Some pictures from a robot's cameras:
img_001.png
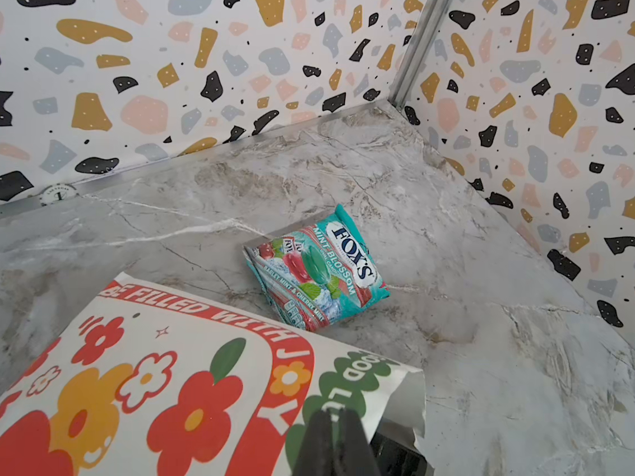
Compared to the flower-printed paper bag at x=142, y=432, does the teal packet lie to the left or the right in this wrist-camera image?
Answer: right
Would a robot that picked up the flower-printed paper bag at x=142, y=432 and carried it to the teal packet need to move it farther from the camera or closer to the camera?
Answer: farther
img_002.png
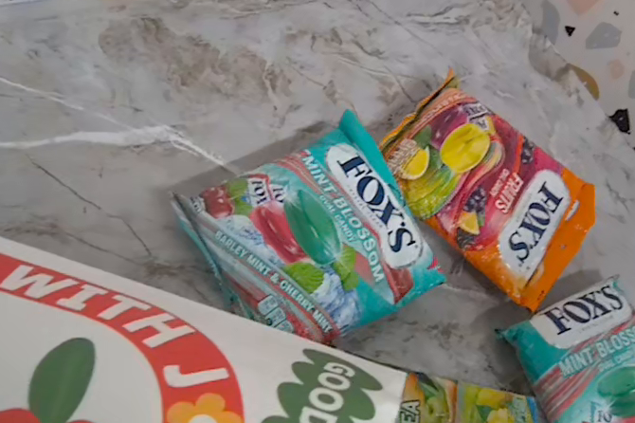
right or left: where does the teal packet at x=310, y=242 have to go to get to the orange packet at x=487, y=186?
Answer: right
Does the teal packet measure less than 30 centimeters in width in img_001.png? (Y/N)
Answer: Y
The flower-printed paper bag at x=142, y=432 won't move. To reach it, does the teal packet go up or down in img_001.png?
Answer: down
